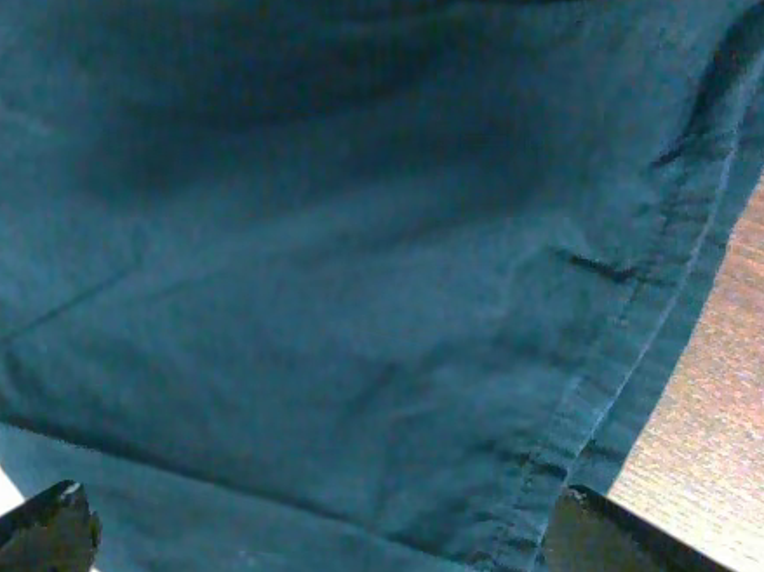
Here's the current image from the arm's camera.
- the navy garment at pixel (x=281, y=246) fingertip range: 145 mm
